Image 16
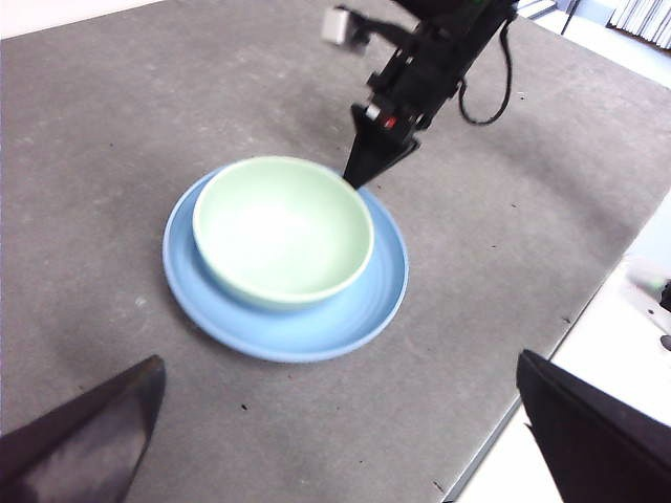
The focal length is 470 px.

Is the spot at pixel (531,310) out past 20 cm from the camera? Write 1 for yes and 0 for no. 1
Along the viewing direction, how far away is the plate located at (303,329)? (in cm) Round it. 40 cm
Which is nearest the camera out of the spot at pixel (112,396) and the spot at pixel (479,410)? the spot at pixel (112,396)
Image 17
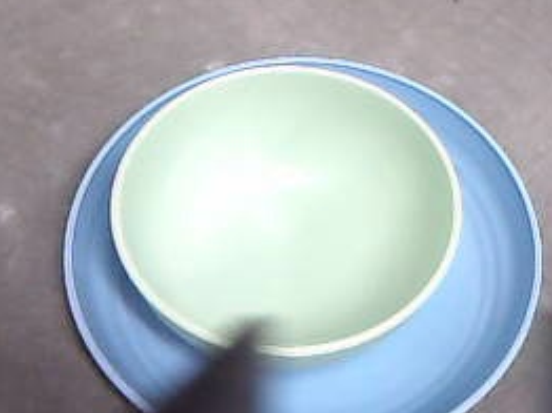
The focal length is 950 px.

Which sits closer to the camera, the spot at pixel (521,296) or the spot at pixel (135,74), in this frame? the spot at pixel (521,296)
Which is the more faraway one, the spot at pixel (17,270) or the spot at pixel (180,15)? the spot at pixel (180,15)
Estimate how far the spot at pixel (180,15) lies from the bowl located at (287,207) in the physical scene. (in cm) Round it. 14 cm
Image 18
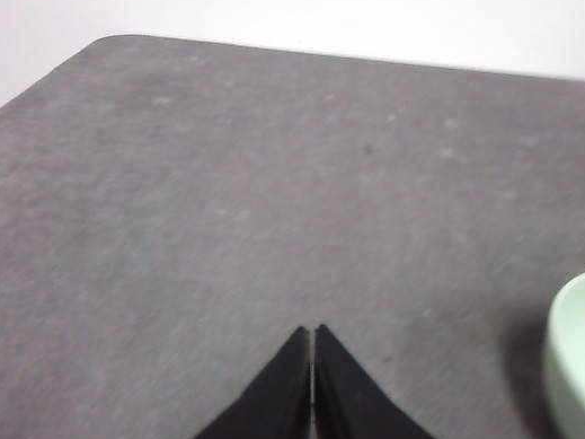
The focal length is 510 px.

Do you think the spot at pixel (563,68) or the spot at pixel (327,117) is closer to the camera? the spot at pixel (327,117)
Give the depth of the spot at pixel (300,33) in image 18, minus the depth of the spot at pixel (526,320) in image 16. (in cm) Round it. 23 cm
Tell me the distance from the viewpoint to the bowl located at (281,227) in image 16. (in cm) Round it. 45 cm
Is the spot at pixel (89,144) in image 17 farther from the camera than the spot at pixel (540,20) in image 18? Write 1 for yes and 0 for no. 0
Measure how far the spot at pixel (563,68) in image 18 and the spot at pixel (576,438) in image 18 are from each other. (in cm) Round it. 62 cm
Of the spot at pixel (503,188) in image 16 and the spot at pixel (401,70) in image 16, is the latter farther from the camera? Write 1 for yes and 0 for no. 0
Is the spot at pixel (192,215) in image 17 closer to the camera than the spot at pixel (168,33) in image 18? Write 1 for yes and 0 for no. 1
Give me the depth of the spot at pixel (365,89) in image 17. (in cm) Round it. 44 cm
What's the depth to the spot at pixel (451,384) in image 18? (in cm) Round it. 26 cm
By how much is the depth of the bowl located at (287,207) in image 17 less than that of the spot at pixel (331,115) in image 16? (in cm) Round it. 20 cm
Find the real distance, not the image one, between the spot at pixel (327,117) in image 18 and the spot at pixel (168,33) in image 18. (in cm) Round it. 30 cm
